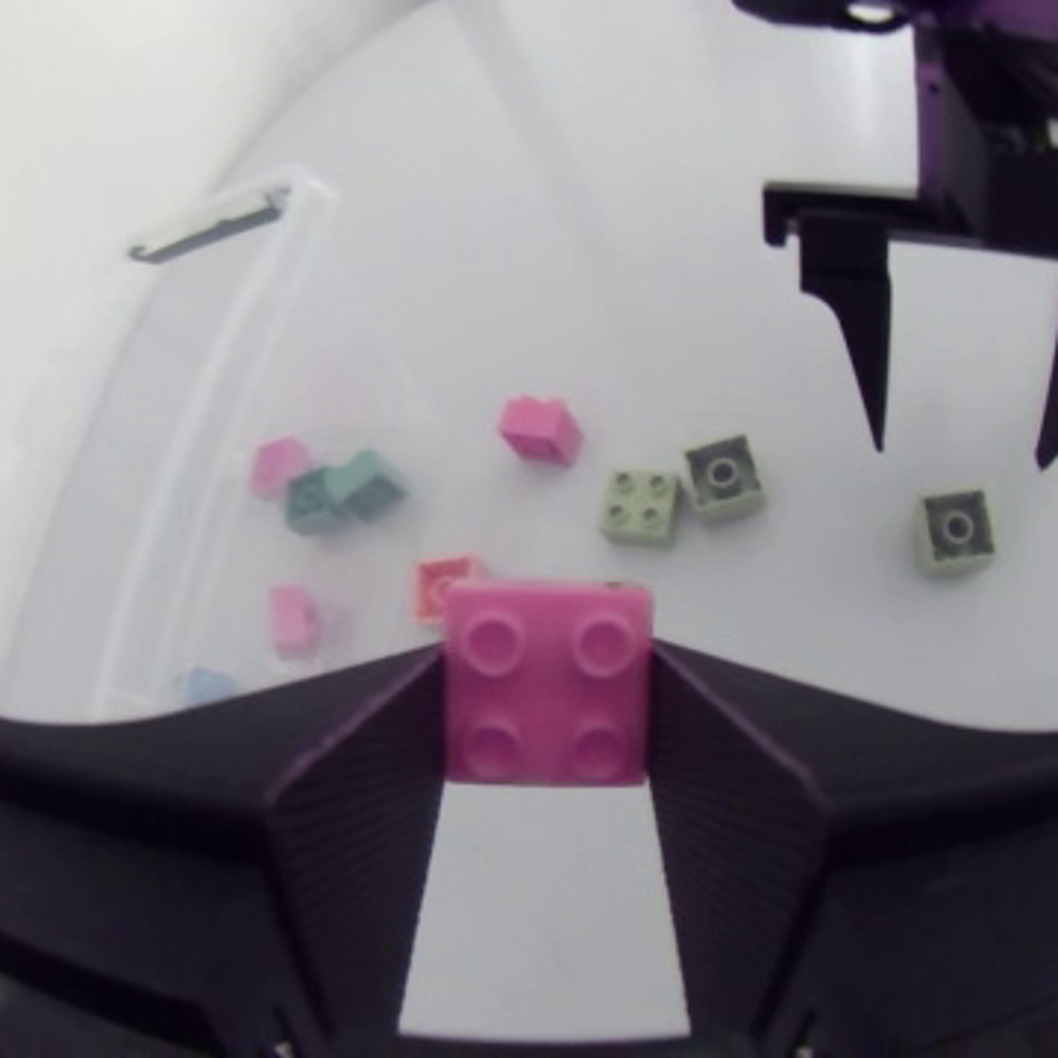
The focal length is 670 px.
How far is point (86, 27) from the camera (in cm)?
46.9
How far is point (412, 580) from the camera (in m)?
0.32
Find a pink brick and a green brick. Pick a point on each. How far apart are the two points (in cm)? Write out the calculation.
Pink brick: pixel (545, 436), depth ≈ 32.0 cm
Green brick: pixel (642, 489), depth ≈ 30.1 cm
Offset across the image ≈ 5.1 cm
Depth offset = 32.0 − 30.1 = 1.9 cm
Distance = √(offset across the image² + depth offset²) = √(5.1² + 1.9²) = 5.4 cm
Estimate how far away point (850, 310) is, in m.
0.20
